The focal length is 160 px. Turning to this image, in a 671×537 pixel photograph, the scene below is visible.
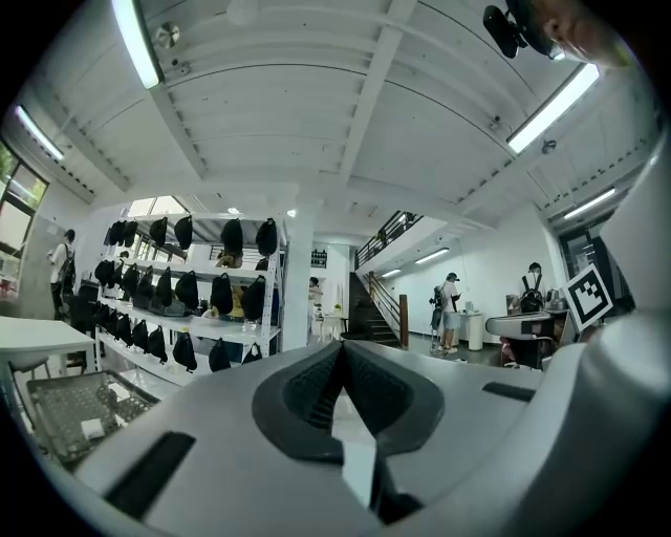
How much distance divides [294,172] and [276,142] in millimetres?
425

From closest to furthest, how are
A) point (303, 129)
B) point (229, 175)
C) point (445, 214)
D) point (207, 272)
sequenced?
point (207, 272) → point (303, 129) → point (229, 175) → point (445, 214)

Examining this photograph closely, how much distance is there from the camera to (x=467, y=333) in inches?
111.18

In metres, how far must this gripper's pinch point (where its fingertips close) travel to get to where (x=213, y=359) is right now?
1.083

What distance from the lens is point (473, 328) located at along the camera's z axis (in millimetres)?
2400

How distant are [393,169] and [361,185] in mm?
454

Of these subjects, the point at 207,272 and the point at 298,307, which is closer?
the point at 207,272

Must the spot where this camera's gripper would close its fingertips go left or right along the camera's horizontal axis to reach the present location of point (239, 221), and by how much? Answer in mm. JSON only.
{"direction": "left", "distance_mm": 710}

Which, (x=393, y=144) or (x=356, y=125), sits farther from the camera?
(x=393, y=144)

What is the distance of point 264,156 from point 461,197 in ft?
9.450

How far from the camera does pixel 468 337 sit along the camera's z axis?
9.134ft

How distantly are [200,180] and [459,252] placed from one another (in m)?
5.232

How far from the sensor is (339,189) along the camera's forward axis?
6.042 feet

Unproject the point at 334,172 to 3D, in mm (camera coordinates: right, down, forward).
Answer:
(-34, -1192, 1842)

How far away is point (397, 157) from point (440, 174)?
26.25 inches

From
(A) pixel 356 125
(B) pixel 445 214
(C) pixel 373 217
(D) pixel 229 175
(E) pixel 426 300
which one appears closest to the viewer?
(A) pixel 356 125

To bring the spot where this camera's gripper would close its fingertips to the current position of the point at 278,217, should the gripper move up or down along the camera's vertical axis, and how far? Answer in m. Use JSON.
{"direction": "up", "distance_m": 0.406}

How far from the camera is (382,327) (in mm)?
3921

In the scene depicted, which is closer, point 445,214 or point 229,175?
point 229,175

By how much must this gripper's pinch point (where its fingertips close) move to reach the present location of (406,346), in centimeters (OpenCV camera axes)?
(155.6, 178.8, 311.5)

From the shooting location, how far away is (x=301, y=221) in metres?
1.630

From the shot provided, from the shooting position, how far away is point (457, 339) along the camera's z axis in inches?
110.78

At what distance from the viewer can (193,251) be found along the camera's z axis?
5230 mm

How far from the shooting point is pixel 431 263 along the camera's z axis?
4406mm

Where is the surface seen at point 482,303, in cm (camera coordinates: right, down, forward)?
(313.2, 81.1, 266.5)

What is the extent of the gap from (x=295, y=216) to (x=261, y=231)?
72.0cm

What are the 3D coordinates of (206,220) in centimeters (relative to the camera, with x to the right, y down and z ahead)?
(-104.7, -36.2, 102.3)
